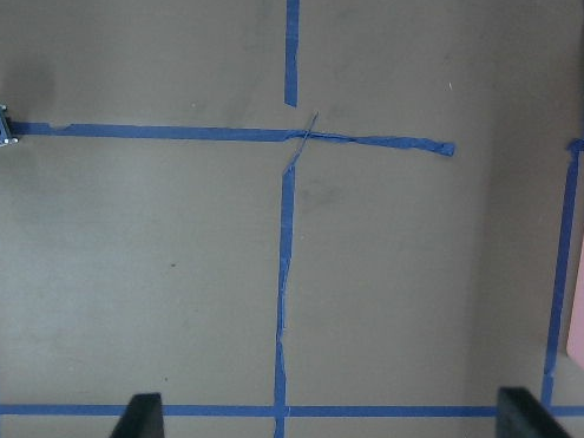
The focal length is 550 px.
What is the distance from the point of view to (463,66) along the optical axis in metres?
0.435

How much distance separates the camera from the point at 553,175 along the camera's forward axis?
1.495 ft

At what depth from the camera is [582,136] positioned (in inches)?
17.76

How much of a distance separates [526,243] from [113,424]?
0.383 m

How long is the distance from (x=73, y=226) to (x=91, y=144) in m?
0.068

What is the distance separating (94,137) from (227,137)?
0.104 m

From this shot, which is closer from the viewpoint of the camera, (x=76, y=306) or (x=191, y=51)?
(x=191, y=51)

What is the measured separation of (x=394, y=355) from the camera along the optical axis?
1.559 ft

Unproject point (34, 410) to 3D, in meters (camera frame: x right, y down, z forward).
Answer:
(-0.218, 0.162, 0.464)

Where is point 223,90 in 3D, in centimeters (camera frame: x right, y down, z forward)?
(-5.4, -10.1, 42.8)

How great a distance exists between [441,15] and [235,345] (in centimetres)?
31.5

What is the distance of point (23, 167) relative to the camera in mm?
429

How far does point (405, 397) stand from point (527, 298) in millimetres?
136

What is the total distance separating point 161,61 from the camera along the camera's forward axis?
16.58 inches

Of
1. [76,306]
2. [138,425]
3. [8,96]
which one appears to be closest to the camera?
[138,425]

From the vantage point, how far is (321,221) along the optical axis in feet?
1.480

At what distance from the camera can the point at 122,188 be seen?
0.436 m

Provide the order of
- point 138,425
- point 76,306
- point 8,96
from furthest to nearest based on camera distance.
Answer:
1. point 76,306
2. point 8,96
3. point 138,425

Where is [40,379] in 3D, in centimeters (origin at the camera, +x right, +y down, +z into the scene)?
(-21.1, 13.5, 46.0)

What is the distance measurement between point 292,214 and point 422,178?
4.37 inches

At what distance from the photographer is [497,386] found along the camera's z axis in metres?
0.486

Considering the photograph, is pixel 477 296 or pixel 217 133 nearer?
pixel 217 133

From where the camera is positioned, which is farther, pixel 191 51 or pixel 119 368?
pixel 119 368
